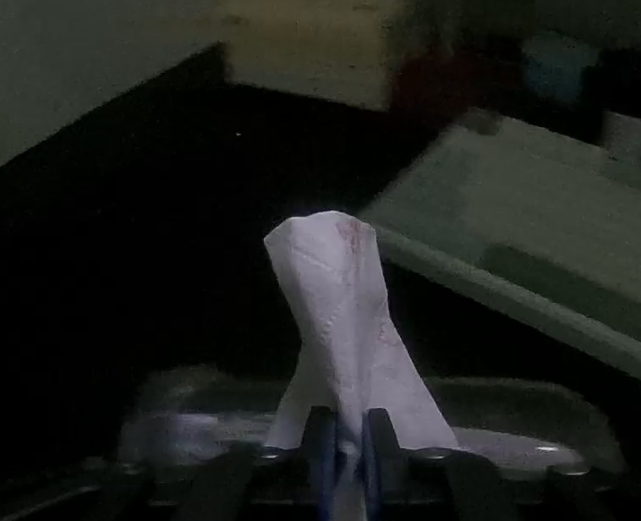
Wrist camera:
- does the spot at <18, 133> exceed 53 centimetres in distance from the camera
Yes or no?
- Yes
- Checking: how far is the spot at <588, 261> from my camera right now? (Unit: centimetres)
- Around 29.8 centimetres
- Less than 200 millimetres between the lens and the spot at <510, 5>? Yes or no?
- No
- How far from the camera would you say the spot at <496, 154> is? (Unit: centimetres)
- Around 36.8 centimetres
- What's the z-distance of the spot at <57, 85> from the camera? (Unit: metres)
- Around 1.080 metres
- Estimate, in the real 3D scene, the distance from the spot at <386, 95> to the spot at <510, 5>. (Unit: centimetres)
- Around 16.3 centimetres
